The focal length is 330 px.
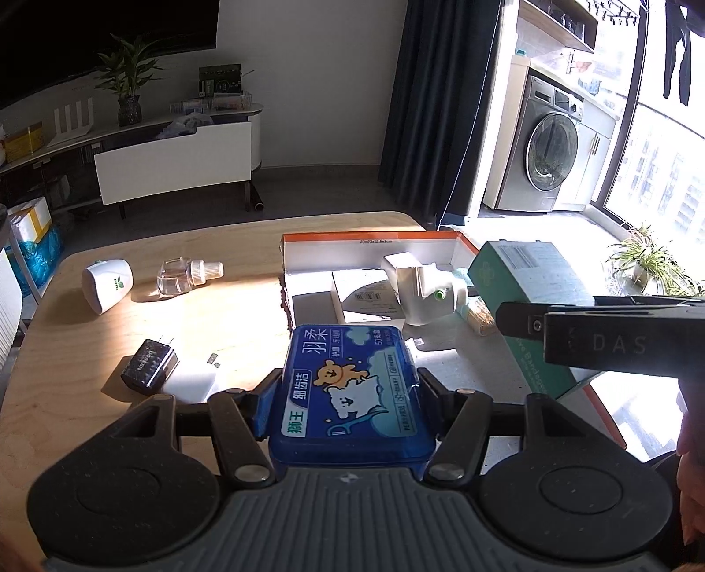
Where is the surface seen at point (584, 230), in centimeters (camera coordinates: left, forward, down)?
(-158.0, 178.7, -47.9)

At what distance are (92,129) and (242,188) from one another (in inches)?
32.98

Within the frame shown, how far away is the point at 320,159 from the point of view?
5.307 feet

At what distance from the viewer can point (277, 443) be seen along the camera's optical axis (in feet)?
0.322

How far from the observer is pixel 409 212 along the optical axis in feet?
4.712

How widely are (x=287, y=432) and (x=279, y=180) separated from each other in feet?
5.445

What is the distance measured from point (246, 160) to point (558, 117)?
163.9 cm

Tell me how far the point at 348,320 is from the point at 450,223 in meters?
1.231

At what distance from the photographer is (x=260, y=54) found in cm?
113.4

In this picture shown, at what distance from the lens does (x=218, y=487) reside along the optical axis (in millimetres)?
54

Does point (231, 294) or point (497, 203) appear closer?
point (231, 294)

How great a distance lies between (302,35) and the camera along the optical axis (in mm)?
1124

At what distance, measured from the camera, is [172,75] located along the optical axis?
3.396 feet

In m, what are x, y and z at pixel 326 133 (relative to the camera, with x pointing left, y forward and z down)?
(0.126, 1.521, -0.855)

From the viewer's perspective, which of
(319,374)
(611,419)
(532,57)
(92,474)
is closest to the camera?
(92,474)

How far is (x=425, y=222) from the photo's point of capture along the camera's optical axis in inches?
54.42

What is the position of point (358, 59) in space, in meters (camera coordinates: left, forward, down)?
(-0.031, 1.279, -1.169)

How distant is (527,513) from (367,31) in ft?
5.748

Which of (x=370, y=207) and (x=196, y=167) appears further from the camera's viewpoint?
(x=370, y=207)

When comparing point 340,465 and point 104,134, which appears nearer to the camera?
point 340,465

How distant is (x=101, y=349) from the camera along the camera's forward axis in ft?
0.843

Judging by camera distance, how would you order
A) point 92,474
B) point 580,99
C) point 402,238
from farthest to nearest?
point 580,99 → point 402,238 → point 92,474

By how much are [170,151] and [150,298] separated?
891 mm
